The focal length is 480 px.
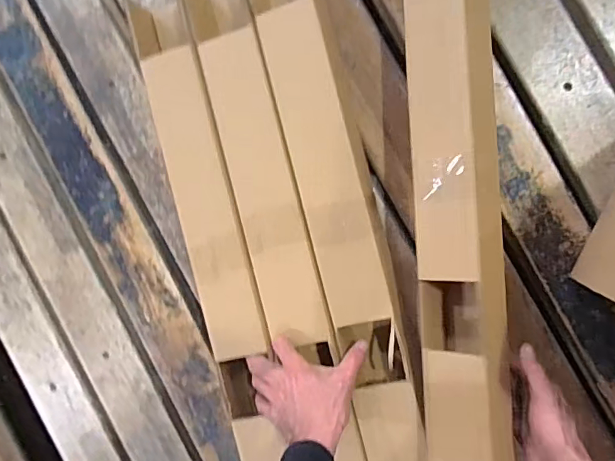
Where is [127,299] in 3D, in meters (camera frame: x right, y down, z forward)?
(-0.249, 0.095, 0.698)

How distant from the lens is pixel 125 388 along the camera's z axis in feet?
2.34

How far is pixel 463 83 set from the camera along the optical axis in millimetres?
478

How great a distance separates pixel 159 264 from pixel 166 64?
27.0cm

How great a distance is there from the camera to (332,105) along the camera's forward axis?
540 millimetres

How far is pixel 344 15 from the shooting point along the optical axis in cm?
58.8

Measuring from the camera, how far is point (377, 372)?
23.92 inches

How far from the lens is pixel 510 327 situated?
585mm

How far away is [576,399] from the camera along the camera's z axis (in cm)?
57.9

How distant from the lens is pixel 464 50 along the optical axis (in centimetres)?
47.5

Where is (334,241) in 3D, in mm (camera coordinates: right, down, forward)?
(32, 12, 559)

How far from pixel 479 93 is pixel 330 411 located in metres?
0.37

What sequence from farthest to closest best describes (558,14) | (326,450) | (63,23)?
(63,23) > (558,14) > (326,450)

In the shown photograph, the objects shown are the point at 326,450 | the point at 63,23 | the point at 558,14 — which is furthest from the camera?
the point at 63,23

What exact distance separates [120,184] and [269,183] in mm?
243

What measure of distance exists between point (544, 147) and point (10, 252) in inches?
29.41

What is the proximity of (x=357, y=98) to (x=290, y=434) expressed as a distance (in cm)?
39.7

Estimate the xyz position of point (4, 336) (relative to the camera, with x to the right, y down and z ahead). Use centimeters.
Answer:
(-43.9, 15.3, 74.4)

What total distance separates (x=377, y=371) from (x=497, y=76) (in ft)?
1.28

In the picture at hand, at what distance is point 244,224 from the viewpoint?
1.905 feet

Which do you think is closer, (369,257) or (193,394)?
(369,257)

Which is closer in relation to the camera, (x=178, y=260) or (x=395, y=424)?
(x=395, y=424)
